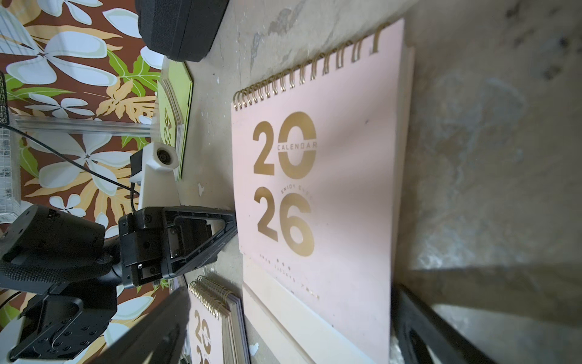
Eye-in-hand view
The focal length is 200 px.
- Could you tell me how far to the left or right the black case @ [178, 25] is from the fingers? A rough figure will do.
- That's 0.11 m to the left.
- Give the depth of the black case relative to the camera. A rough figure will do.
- It's about 0.20 m away.
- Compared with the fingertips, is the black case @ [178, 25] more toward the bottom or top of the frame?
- The black case @ [178, 25] is nearer the top of the frame than the fingertips.
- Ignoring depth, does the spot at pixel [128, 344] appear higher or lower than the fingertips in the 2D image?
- The spot at pixel [128, 344] is lower in the 2D image.
